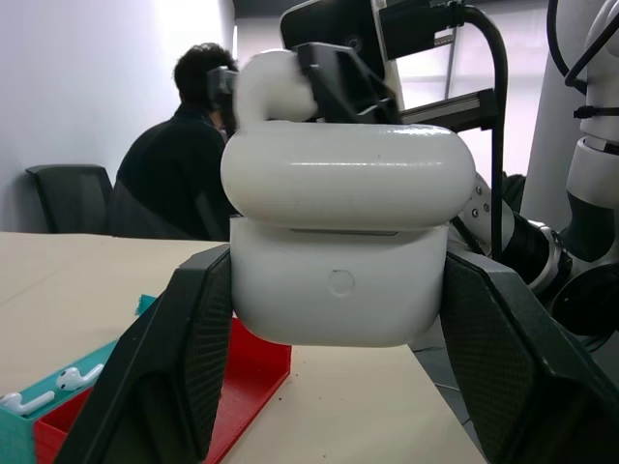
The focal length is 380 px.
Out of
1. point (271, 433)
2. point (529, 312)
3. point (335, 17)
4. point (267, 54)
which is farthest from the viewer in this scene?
point (271, 433)

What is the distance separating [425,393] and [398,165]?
0.325 metres

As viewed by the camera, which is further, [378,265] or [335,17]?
[335,17]

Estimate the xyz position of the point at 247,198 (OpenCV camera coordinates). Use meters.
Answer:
(-0.013, -0.007, 0.077)

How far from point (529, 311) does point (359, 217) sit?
1.36 inches

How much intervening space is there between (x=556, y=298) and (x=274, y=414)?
241 millimetres

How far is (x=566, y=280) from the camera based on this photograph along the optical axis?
0.980 feet

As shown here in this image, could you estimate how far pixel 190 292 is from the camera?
0.072 metres

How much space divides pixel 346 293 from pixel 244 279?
23mm

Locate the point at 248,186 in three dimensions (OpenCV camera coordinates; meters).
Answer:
(-0.012, -0.010, 0.076)

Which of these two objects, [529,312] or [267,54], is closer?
[529,312]

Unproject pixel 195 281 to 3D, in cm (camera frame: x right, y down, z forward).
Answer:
(-2.2, 0.9, 7.5)

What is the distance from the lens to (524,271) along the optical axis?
0.283 metres

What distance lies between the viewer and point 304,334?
8.7cm

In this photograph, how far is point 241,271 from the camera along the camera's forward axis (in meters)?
0.088

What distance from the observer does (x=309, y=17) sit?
0.171m

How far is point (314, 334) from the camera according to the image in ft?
0.286

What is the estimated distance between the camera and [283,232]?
0.279ft

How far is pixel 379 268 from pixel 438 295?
0.055 feet

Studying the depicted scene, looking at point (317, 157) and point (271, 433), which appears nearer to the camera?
point (317, 157)

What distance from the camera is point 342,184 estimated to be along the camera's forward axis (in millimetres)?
75

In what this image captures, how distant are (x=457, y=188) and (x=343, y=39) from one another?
126 mm

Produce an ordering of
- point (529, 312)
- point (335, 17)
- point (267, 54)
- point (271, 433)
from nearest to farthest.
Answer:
point (529, 312), point (267, 54), point (335, 17), point (271, 433)
